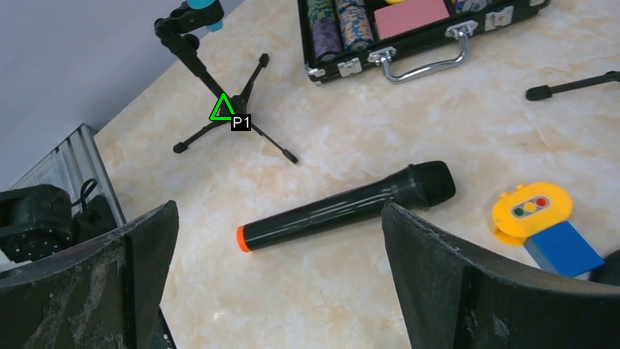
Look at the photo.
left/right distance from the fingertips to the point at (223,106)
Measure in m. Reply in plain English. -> The left/right displacement of the point at (223,106) relative to the tool tip is 0.088 metres left.
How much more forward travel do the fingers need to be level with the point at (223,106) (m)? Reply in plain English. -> In the pointing direction, the distance still to close between the jaws and the point at (223,106) is 0.295 metres.
